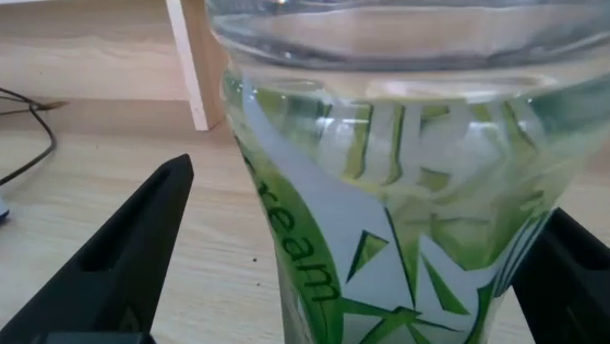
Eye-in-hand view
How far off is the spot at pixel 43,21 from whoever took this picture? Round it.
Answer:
It's roughly 58 cm from the lens.
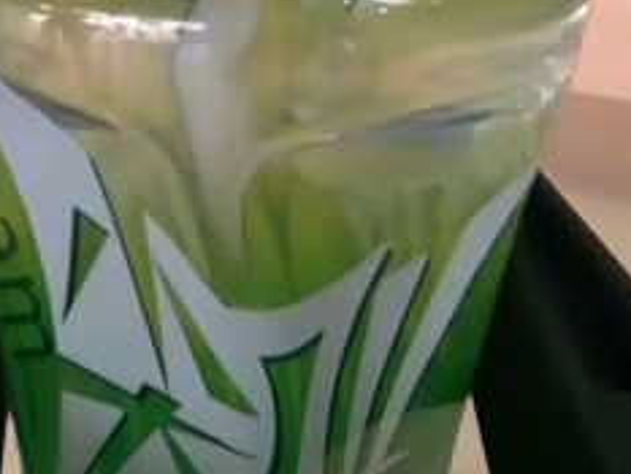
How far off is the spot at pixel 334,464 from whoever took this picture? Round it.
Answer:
It's roughly 9 cm from the lens.
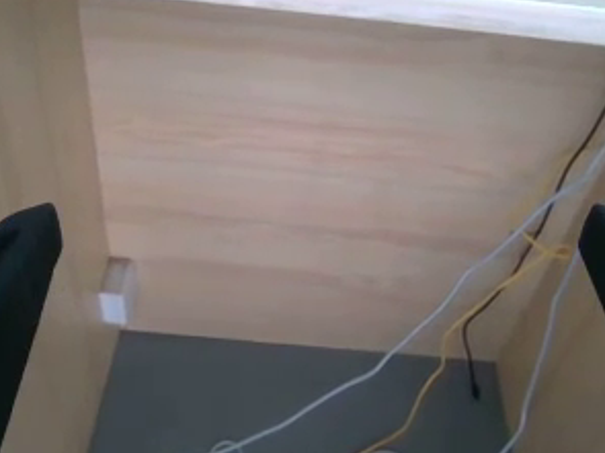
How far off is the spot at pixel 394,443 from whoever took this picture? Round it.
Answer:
It's roughly 120 cm from the lens.
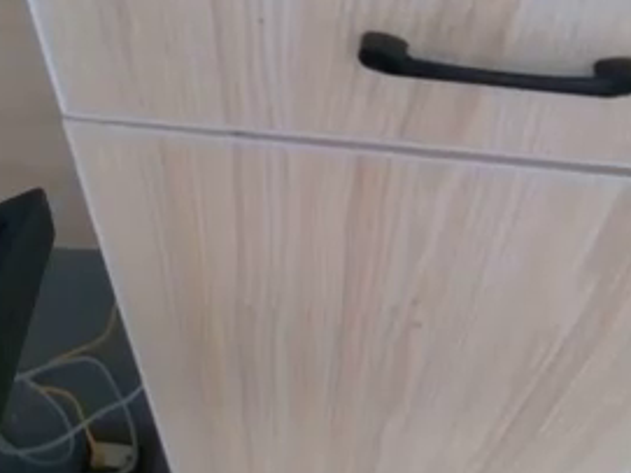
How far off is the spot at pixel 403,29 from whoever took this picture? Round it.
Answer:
It's roughly 36 cm from the lens.
